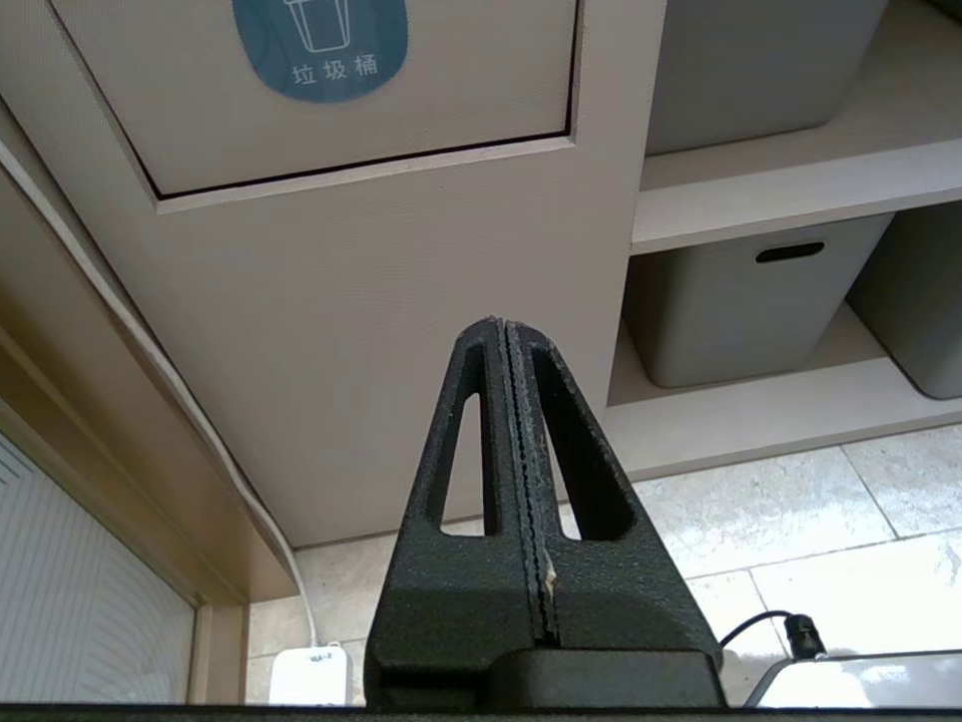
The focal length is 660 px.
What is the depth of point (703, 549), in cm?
83.5
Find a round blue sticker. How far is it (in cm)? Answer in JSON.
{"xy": [323, 46], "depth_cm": 41.1}
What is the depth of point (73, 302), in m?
0.479
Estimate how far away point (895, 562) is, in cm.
80.1
